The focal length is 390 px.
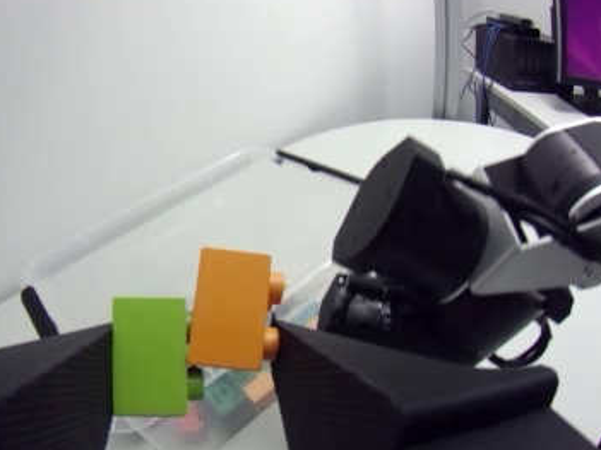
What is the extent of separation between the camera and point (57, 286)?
0.283 m

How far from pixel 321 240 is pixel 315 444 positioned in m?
0.337

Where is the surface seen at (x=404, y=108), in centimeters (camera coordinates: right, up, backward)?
(36.6, 38.1, -124.0)

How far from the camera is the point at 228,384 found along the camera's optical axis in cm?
26.3

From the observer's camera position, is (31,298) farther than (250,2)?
No

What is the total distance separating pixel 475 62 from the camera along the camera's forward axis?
132.6cm

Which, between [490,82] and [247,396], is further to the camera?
[490,82]

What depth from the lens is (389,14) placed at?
1.006m

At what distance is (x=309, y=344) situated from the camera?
81mm

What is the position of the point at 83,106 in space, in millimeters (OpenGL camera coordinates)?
(-306, 176, -479)

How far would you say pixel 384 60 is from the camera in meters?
1.055

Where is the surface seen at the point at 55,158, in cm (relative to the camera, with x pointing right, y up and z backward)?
(-34.7, 10.0, -47.3)

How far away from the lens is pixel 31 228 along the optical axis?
18.73 inches

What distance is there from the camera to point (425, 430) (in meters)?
0.043

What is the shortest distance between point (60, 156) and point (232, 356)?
525 millimetres

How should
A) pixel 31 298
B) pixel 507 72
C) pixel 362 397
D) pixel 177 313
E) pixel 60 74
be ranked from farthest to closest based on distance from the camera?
1. pixel 507 72
2. pixel 60 74
3. pixel 31 298
4. pixel 177 313
5. pixel 362 397

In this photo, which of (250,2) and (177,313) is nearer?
(177,313)

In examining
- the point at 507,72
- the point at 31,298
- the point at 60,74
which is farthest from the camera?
the point at 507,72

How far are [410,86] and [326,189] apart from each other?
1025mm

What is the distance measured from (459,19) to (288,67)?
462 millimetres

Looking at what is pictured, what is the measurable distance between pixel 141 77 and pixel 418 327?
1.754 feet

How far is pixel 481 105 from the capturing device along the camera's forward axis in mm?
1350

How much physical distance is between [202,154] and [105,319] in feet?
1.379
